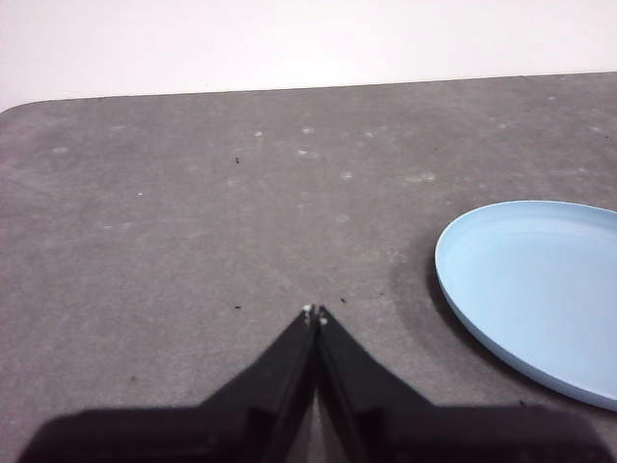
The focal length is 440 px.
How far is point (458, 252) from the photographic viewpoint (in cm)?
34.0

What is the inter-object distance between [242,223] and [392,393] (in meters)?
0.330

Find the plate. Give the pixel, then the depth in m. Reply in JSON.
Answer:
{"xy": [539, 291], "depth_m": 0.315}

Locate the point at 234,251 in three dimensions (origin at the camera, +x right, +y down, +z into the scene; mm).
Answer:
(-61, 16, 366)

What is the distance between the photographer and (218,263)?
1.150 feet

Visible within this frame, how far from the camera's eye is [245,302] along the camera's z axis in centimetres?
31.3

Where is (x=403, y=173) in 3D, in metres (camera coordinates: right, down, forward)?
(0.105, -0.064, 0.487)

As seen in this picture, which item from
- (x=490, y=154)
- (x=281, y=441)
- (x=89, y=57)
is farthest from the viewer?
(x=89, y=57)

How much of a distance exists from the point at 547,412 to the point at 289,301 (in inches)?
10.32

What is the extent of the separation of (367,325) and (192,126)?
427mm

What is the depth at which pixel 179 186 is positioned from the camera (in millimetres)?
461

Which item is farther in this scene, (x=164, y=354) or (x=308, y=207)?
(x=308, y=207)

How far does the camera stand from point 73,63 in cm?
68.7

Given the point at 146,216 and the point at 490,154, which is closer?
the point at 146,216

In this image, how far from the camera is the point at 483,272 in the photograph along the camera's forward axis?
332 millimetres

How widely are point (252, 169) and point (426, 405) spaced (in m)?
0.439

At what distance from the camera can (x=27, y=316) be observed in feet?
0.996

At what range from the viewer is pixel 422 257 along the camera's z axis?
0.357 m
